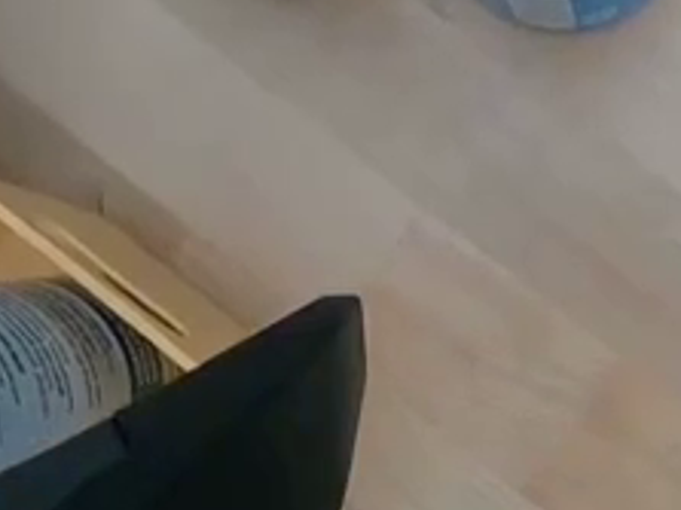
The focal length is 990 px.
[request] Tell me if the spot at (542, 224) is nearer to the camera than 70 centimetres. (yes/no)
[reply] Yes
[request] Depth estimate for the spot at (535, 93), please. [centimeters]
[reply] 27.3 centimetres
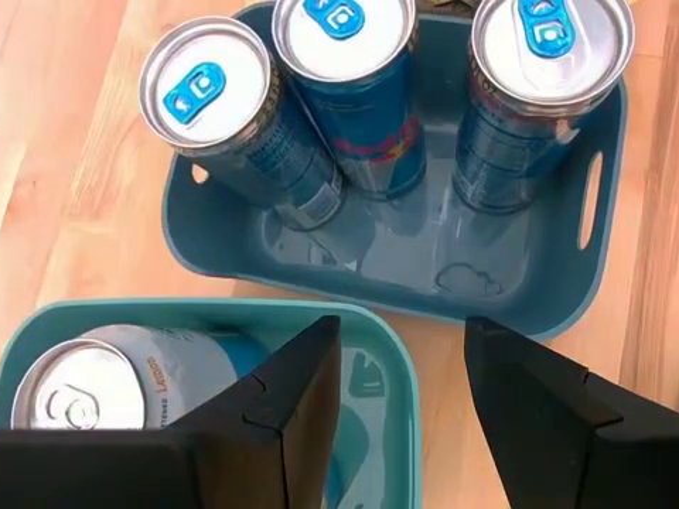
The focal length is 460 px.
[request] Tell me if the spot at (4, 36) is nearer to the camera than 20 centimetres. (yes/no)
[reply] No
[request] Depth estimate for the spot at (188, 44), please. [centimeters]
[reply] 17.5 centimetres
